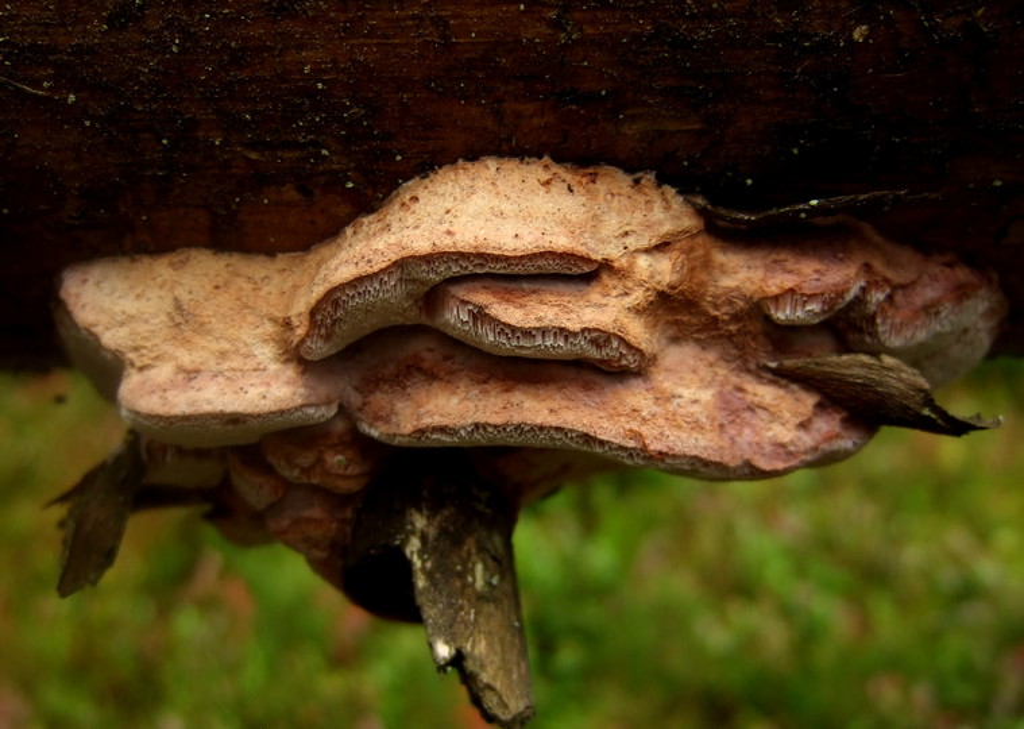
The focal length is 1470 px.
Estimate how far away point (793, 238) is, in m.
0.178
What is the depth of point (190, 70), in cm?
16.9
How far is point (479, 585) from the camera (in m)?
0.188
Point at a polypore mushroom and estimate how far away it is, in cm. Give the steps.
Position in the image: (517, 362)
Opposite edges: (112, 396), (996, 321)
Apparent size = √((996 − 112)² + (396 − 321)²) = 887 px
Actual size ≈ 10.8 cm
Depth = focal length × actual size / apparent size = 1470 × 10.8 / 887 = 17.9 cm
